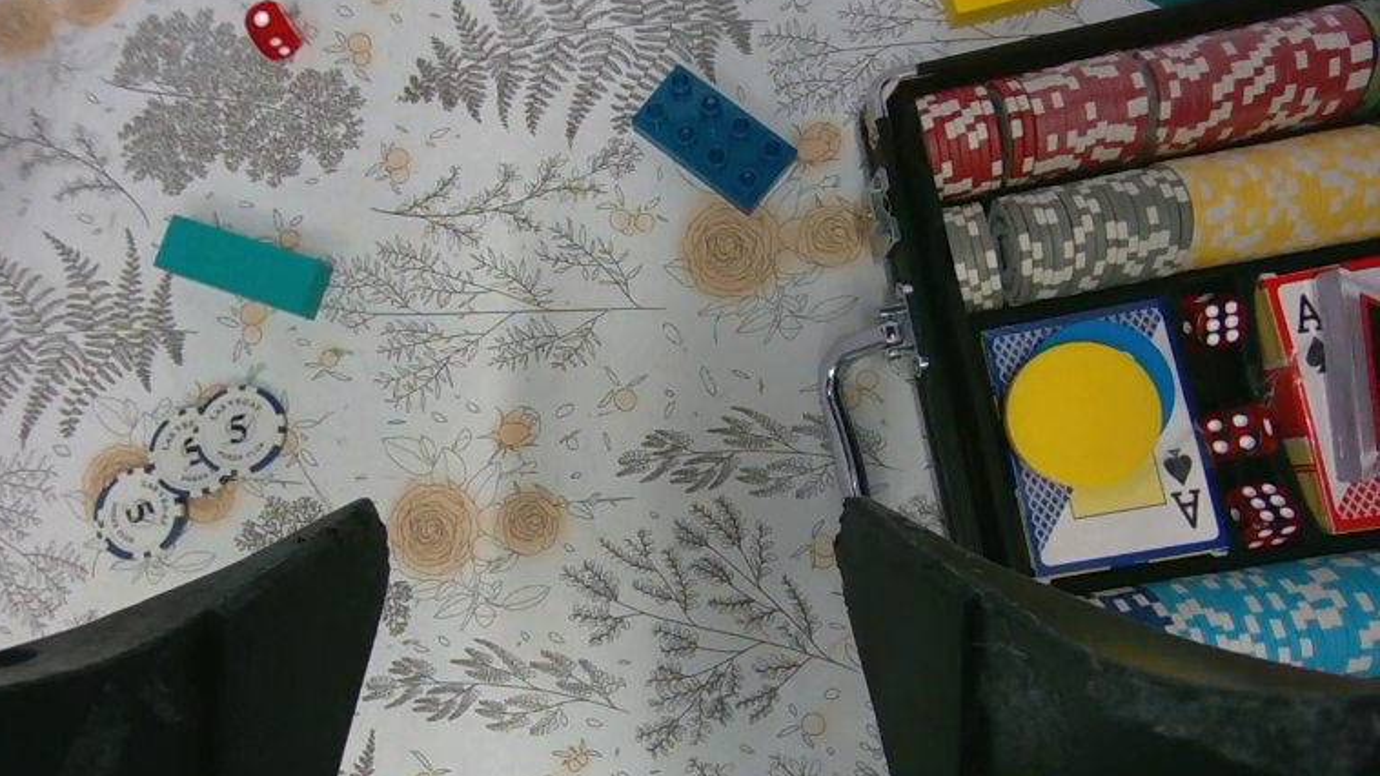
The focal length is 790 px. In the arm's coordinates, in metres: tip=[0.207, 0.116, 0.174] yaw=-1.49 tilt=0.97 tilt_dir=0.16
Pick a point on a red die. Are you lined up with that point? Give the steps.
Red die: pixel (1258, 503)
Where the gripper would land if it went straight down: (668, 505)
Error right in the image ~ 0.207 m
Error up in the image ~ -0.001 m
Image right, in the arm's axes = (cos(yaw), sin(yaw)) = (cos(-1.49), sin(-1.49)) = (0.081, -0.997)
Image up, in the arm's axes = (-sin(yaw), cos(yaw)) = (0.997, 0.081)
Move = error right * image right + error up * image up = 0.207 * (0.081, -0.997) + (-0.001) * (0.997, 0.081) = (0.016, -0.206) m
Target = tip + move = (0.207, 0.116) + (0.016, -0.206) = (0.223, -0.090) m
Distance to move = sqrt(0.016**2 + (-0.206)**2) = 0.207 m
Lined up (within 0.02 m)? 0.207 >= 0.02, so no
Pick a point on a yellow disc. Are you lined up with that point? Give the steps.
Yellow disc: pixel (1082, 401)
Where the gripper would land if it went straight down: (668, 505)
Error right in the image ~ 0.144 m
Error up in the image ~ 0.034 m
Image right, in the arm's axes = (cos(yaw), sin(yaw)) = (cos(-1.49), sin(-1.49)) = (0.081, -0.997)
Image up, in the arm's axes = (-sin(yaw), cos(yaw)) = (0.997, 0.081)
Move = error right * image right + error up * image up = 0.144 * (0.081, -0.997) + 0.034 * (0.997, 0.081) = (0.046, -0.141) m
Target = tip + move = (0.207, 0.116) + (0.046, -0.141) = (0.253, -0.025) m
Distance to move = sqrt(0.046**2 + (-0.141)**2) = 0.148 m
Lined up (within 0.02 m)? 0.148 >= 0.02, so no
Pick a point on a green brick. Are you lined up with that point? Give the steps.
Green brick: pixel (235, 265)
Where the gripper would land if it went straight down: (668, 505)
Error right in the image ~ -0.188 m
Error up in the image ~ 0.106 m
Image right, in the arm's axes = (cos(yaw), sin(yaw)) = (cos(-1.49), sin(-1.49)) = (0.081, -0.997)
Image up, in the arm's axes = (-sin(yaw), cos(yaw)) = (0.997, 0.081)
Move = error right * image right + error up * image up = -0.188 * (0.081, -0.997) + 0.106 * (0.997, 0.081) = (0.090, 0.196) m
Target = tip + move = (0.207, 0.116) + (0.090, 0.196) = (0.297, 0.312) m
Distance to move = sqrt(0.090**2 + 0.196**2) = 0.216 m
Lined up (within 0.02 m)? 0.216 >= 0.02, so no
